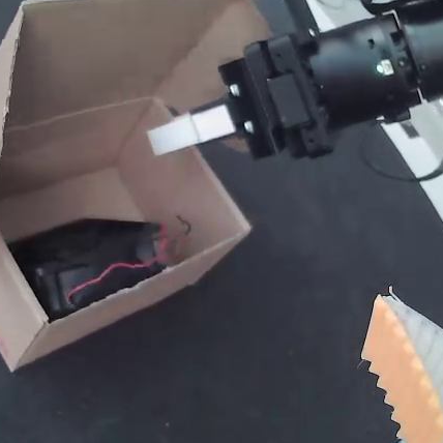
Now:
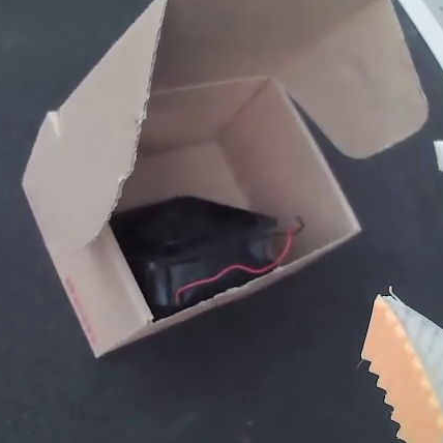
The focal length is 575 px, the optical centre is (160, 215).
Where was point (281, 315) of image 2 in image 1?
[188, 321]
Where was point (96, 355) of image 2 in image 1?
[11, 369]
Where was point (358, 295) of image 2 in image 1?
[268, 298]
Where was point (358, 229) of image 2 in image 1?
[248, 228]
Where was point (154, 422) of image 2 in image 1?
[74, 429]
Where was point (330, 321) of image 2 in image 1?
[241, 324]
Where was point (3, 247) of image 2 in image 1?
out of view
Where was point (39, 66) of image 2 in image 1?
out of view
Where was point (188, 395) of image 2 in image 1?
[104, 402]
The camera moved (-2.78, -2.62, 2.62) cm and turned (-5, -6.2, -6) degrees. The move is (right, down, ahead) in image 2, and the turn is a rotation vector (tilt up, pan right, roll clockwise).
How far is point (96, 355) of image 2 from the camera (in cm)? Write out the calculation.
In image 1: (11, 369)
Lens distortion: too large to triangulate
Depth: about 35.0 cm
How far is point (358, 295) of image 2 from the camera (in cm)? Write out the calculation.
In image 1: (268, 298)
Lens distortion: too large to triangulate
Depth: about 46.5 cm
